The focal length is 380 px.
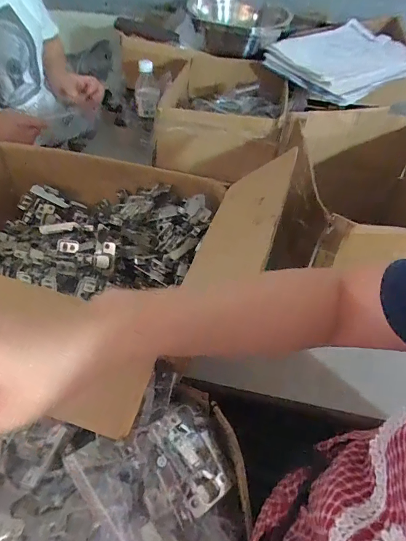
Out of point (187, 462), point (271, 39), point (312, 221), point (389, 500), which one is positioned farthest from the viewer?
point (271, 39)

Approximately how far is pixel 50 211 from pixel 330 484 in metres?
0.669

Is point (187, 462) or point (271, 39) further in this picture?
point (271, 39)

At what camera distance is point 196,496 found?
0.413 metres

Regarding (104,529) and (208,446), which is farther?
(208,446)

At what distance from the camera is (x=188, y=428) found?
47.5 cm

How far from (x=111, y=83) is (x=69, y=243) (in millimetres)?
880

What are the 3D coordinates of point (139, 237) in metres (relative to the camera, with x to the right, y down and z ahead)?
(-0.104, -0.054, 0.625)

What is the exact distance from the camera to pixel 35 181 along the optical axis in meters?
0.757

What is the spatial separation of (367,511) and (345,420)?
0.334 metres

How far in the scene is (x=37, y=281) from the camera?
0.567m

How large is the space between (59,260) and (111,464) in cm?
33.3

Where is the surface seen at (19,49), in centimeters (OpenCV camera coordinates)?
(-41.7, -50.4, 86.8)

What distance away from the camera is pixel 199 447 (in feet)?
1.500

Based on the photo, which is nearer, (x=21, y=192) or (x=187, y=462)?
(x=187, y=462)

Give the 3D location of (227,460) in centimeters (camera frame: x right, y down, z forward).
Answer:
(2.9, 22.8, 45.8)

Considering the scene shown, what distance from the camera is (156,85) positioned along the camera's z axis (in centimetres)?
101.2

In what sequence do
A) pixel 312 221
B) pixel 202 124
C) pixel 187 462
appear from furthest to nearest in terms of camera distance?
pixel 202 124 → pixel 312 221 → pixel 187 462

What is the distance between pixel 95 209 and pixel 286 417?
52.7 cm

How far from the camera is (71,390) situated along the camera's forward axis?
221mm

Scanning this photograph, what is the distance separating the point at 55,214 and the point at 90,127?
38.9 cm

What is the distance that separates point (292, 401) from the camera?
1.884 feet

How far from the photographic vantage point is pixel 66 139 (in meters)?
1.066
